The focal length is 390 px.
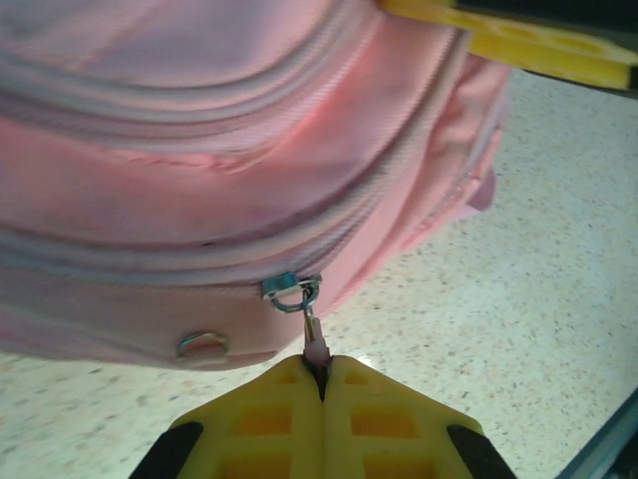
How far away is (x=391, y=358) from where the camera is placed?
0.220m

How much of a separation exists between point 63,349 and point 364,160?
13.1 centimetres

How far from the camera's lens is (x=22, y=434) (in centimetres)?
14.2

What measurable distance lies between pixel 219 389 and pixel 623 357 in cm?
34.8

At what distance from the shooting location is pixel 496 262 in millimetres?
269

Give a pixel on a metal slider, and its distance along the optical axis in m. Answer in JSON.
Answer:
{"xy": [283, 287], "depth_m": 0.146}

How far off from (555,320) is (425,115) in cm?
22.9

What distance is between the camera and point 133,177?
127mm

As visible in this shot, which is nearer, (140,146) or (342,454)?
(342,454)

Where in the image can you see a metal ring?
(202, 346)

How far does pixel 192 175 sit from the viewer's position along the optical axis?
0.133 m

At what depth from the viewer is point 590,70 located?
111 mm

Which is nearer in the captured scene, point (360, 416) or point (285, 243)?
point (360, 416)

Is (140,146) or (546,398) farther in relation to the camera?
(546,398)

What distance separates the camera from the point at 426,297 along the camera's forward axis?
0.775ft

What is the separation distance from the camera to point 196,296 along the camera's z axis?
142 mm

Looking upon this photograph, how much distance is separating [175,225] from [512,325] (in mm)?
239

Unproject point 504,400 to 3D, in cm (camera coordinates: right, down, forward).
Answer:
(12.6, 10.9, 26.0)

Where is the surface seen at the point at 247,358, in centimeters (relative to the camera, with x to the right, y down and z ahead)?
(-2.9, 4.9, 16.0)

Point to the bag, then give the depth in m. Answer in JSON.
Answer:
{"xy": [199, 181], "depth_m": 0.135}
